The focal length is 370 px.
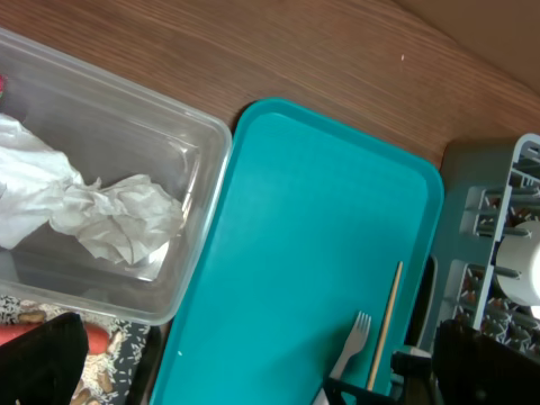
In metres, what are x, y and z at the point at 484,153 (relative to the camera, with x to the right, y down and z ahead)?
(0.271, -0.062, 0.467)

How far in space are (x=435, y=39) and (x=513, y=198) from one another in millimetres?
245

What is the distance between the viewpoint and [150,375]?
391 millimetres

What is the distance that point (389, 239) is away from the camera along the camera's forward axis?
496 millimetres

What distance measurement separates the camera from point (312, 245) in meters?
0.46

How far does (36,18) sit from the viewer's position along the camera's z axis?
359 millimetres

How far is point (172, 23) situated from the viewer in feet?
1.32

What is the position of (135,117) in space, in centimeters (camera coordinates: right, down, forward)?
(-14.2, -8.9, 38.0)

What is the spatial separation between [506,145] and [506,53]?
167 mm

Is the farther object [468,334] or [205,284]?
[205,284]

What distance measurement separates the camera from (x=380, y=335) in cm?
49.2

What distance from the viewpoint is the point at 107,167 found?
379 mm

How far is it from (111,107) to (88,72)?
0.09 meters

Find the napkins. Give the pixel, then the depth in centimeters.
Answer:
(81, 208), 32.9 centimeters

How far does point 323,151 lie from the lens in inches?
18.21

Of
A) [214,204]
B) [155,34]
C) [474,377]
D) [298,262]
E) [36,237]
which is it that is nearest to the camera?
[474,377]

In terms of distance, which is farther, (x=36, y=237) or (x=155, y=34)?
(x=155, y=34)

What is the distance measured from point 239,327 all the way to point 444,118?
1.326 feet

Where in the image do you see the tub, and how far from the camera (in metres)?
(126, 125), 0.383 metres
